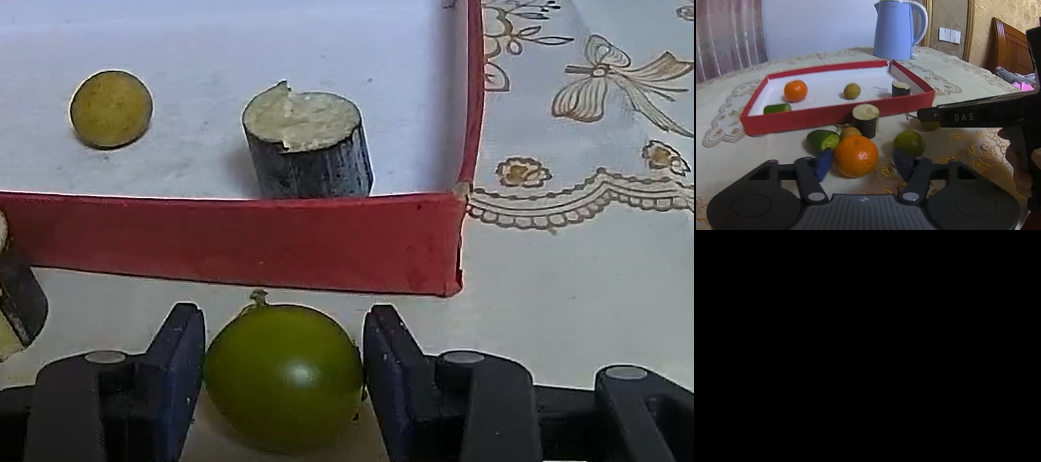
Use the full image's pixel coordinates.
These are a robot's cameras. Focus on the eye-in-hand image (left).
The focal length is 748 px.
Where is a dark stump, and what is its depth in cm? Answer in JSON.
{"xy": [311, 142], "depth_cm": 21.2}
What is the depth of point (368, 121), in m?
0.27
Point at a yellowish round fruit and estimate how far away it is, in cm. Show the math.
Position in the image: (112, 107)
Edges: (70, 110), (152, 110)
Apparent span = 152 - 70 = 82 px
Real span: about 3.1 cm
Distance from the camera = focal length * real span / apparent span = 748 * 3.1 / 82 = 28.3 cm
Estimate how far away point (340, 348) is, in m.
0.14
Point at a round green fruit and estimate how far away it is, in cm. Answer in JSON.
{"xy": [284, 377], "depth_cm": 13.1}
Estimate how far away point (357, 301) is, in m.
0.20
